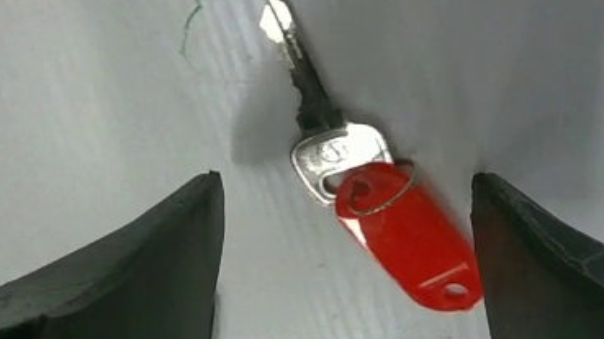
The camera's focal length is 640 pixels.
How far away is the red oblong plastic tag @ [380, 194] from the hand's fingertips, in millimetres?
9
